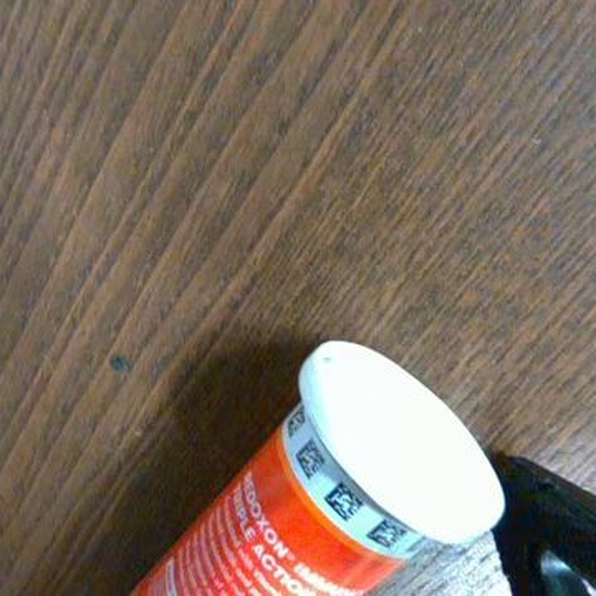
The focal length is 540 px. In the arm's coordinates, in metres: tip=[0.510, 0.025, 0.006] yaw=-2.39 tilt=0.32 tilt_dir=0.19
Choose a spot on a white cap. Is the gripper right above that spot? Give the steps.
White cap: pixel (401, 446)
Where the gripper would land: (234, 489)
Gap right in the image ≈ 0.027 m
Gap up in the image ≈ 0.019 m
Image right, in the arm's axes = (cos(yaw), sin(yaw)) = (cos(-2.39), sin(-2.39)) = (-0.731, -0.683)
Image up, in the arm's axes = (-sin(yaw), cos(yaw)) = (0.683, -0.731)
Move = gap right × image right + gap up × image up = 0.027 × (-0.731, -0.683) + 0.019 × (0.683, -0.731) = (-0.007, -0.032) m
New position = tip + move = (0.510, 0.025) + (-0.007, -0.032) = (0.503, -0.007) m
Length of the move = √((-0.007)² + (-0.032)²) = 0.033 m
Lined up (within 0.02 m)? 0.033 ≥ 0.02, so no
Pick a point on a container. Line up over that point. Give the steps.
Container: pixel (368, 480)
Where the gripper would land: (234, 489)
Gap right in the image ≈ 0.023 m
Gap up in the image ≈ 0.017 m
Image right, in the arm's axes = (cos(yaw), sin(yaw)) = (cos(-2.39), sin(-2.39)) = (-0.731, -0.683)
Image up, in the arm's axes = (-sin(yaw), cos(yaw)) = (0.683, -0.731)
Move = gap right × image right + gap up × image up = 0.023 × (-0.731, -0.683) + 0.017 × (0.683, -0.731) = (-0.005, -0.028) m
New position = tip + move = (0.510, 0.025) + (-0.005, -0.028) = (0.505, -0.003) m
Length of the move = √((-0.005)² + (-0.028)²) = 0.028 m
Lined up before the move (within 0.02 m)? 0.028 ≥ 0.02, so no
